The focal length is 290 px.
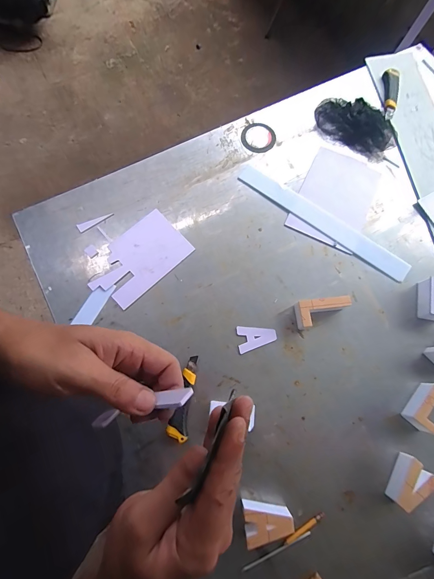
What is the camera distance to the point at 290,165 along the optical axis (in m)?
0.749

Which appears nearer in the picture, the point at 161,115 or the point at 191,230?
the point at 191,230

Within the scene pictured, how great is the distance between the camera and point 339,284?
0.673 meters

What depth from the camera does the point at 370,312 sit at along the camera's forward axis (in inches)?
25.82

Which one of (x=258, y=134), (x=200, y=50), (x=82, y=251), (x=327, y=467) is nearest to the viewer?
(x=327, y=467)

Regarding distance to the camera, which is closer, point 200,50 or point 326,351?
point 326,351

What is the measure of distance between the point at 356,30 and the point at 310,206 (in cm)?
155.9

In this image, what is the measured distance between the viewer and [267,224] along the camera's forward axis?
70.3 centimetres

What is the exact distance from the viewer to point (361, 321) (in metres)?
0.649

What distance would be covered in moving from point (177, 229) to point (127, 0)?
2.311 m

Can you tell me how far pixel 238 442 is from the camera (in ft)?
0.582

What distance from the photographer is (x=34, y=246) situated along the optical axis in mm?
682

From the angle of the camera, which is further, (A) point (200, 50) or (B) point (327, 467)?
(A) point (200, 50)

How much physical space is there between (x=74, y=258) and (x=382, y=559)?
0.849 m

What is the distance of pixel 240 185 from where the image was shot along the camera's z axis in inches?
28.63

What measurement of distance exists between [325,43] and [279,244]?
5.604 ft

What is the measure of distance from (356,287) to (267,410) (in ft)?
1.112

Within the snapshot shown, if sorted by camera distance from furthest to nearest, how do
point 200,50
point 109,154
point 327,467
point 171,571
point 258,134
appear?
point 200,50, point 109,154, point 258,134, point 327,467, point 171,571

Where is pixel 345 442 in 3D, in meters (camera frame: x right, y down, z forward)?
(0.257, 0.307, 0.588)

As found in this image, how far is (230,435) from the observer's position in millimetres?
179

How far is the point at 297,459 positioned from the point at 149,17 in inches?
101.24

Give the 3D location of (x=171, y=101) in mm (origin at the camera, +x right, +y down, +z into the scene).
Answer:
(-276, -1129, 1777)

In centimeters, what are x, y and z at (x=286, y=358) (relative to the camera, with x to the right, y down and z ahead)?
(14.8, 14.5, 62.4)
